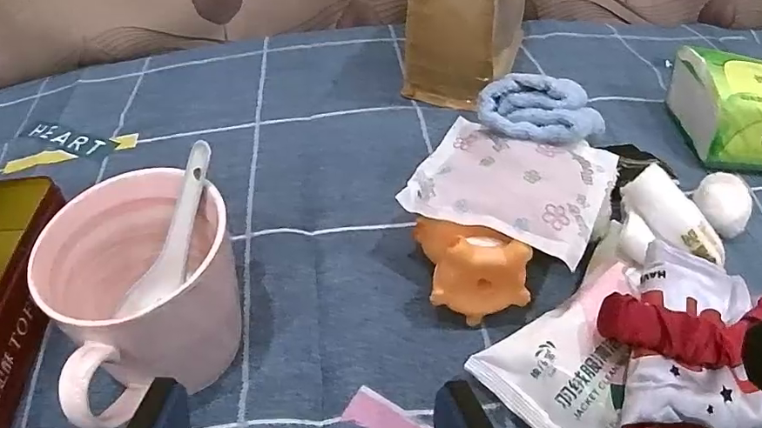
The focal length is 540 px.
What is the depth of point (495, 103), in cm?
27.8
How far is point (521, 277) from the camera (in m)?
0.24
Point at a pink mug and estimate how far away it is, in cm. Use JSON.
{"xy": [103, 238], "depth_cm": 26.1}
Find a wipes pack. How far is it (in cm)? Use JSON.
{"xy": [558, 376], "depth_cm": 20.6}
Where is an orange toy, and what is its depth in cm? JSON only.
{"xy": [481, 266], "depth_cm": 23.5}
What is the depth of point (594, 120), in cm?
29.3
